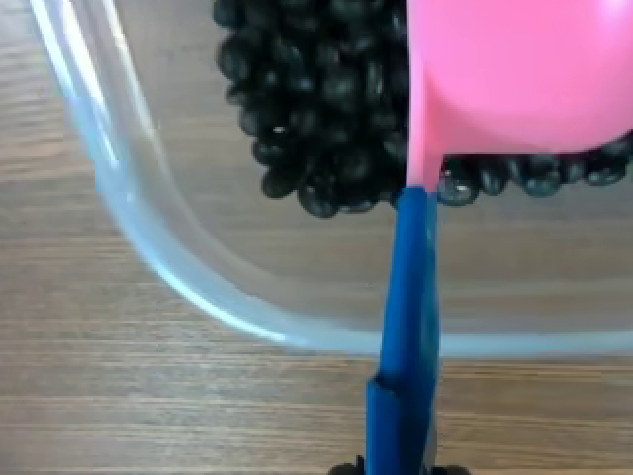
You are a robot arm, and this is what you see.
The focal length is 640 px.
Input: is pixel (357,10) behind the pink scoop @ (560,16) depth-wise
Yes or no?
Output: yes
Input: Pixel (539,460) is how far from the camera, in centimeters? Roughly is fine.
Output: 21 cm
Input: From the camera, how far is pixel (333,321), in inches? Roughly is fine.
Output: 8 in
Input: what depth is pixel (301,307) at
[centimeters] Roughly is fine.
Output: 21 cm
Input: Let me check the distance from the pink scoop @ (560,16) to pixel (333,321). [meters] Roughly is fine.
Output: 0.13 m
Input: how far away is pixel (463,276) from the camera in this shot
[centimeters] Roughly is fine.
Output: 19 cm
